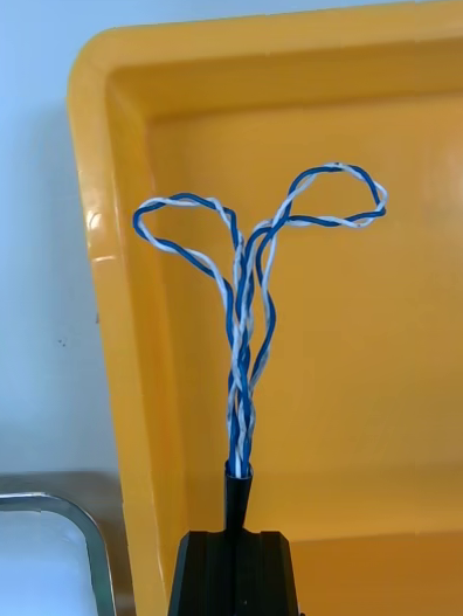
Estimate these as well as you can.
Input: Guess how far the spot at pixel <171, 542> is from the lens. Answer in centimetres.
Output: 24.3
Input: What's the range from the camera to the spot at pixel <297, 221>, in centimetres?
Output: 26.3
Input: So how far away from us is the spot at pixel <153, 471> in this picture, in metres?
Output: 0.223
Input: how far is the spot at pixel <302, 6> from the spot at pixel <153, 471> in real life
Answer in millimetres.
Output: 255
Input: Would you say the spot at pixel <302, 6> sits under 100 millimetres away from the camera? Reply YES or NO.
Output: NO
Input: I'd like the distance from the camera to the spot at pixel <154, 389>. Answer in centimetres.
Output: 24.2
